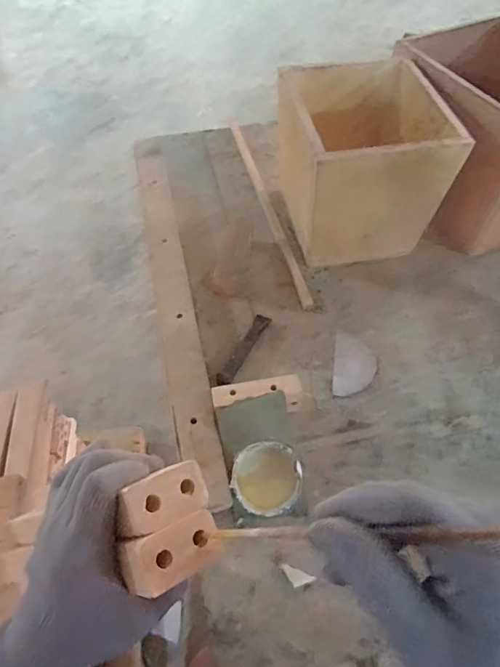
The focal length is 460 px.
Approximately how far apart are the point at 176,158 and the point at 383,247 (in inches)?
19.40

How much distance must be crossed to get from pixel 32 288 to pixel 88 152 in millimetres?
948

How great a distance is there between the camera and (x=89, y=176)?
7.635 feet

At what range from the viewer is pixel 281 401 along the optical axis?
612mm

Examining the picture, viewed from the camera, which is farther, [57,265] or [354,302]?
[57,265]

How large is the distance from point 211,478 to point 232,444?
1.98 inches

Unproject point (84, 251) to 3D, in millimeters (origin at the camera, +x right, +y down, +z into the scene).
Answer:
(-701, -350, 1956)

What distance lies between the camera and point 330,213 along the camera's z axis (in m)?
0.719

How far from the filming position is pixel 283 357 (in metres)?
0.707

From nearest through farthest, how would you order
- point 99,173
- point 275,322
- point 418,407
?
point 418,407 < point 275,322 < point 99,173

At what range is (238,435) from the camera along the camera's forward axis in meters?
0.593

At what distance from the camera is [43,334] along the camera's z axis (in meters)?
1.723

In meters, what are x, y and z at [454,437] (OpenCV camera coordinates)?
(0.282, 0.144, 0.637)

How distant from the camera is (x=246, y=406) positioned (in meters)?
0.603

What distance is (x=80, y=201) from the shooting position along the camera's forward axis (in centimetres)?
224.9

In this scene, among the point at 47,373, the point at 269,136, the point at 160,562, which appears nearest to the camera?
the point at 160,562

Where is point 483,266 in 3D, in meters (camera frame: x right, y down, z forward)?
(0.418, -0.120, 0.826)

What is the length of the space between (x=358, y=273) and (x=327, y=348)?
0.174 m

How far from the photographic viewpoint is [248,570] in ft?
1.782

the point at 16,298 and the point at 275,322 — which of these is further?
the point at 16,298

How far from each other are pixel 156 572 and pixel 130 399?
1.330 meters

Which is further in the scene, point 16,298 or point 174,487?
point 16,298

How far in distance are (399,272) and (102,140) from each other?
2.221 meters
